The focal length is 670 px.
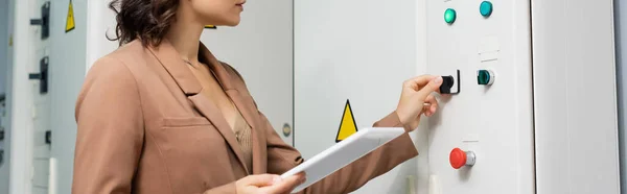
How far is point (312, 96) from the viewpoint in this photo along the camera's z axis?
1.93m

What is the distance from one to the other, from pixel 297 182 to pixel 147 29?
46cm

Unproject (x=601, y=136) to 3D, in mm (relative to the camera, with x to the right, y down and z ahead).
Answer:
(604, 82, 1412)

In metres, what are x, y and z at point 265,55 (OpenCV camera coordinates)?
(-0.15, -0.13, 2.05)

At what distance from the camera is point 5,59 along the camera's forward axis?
4105mm

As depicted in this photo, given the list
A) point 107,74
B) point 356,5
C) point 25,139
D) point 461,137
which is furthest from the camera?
point 25,139

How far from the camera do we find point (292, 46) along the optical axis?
81.3 inches

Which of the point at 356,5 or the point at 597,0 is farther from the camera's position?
the point at 356,5

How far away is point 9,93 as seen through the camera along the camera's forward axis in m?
3.94

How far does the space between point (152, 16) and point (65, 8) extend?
3.45 feet

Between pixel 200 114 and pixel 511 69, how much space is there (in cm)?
60

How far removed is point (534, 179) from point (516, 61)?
228 mm

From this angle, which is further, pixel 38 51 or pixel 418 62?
pixel 38 51

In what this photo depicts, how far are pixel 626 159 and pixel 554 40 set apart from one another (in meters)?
0.37

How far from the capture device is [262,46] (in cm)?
205

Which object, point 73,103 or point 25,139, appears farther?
point 25,139

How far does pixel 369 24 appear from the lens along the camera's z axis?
1.70m

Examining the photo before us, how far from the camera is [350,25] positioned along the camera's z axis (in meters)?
1.77

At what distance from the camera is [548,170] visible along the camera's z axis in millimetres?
1280

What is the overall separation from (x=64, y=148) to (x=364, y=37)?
1053mm

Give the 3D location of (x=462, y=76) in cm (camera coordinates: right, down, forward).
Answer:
(31, -4, 141)

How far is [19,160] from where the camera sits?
8.47 feet

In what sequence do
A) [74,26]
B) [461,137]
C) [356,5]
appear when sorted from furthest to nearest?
[74,26] → [356,5] → [461,137]
